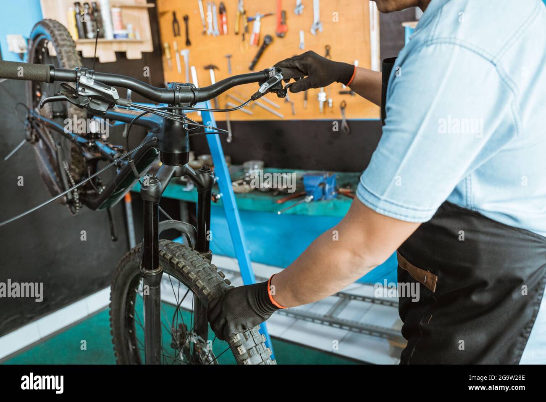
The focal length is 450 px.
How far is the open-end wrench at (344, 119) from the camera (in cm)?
268.9
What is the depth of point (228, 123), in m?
3.193
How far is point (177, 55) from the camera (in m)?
3.273
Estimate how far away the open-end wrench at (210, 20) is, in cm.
301.0
